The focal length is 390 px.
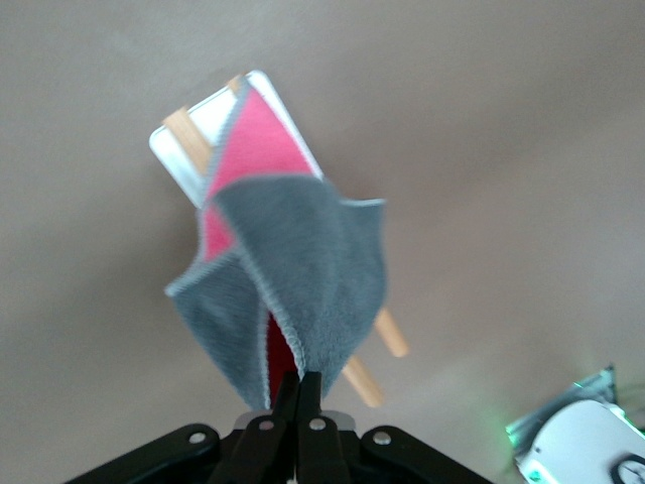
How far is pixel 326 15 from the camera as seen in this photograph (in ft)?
1.037

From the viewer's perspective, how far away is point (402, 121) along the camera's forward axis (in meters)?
0.365

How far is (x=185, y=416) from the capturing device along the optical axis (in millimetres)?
395

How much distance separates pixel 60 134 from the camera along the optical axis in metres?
0.287

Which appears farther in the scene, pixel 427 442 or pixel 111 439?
pixel 427 442

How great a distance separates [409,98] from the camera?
360 mm

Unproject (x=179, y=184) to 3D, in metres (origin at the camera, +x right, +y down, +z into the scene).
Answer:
(-0.119, -0.051, 0.318)

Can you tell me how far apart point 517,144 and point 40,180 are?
1.440 ft

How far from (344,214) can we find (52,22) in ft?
0.784

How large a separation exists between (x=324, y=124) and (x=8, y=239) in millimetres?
267

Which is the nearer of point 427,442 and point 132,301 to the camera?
point 132,301

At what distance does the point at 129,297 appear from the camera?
34.0cm

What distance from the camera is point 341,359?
0.175m

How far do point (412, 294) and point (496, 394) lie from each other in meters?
0.224

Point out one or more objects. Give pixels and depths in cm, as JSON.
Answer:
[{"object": "cloth", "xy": [302, 262], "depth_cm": 18.8}]

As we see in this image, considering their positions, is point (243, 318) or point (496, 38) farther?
point (496, 38)

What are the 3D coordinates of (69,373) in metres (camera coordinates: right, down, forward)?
(-0.229, 0.113, 0.345)

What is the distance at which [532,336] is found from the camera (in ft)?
1.688
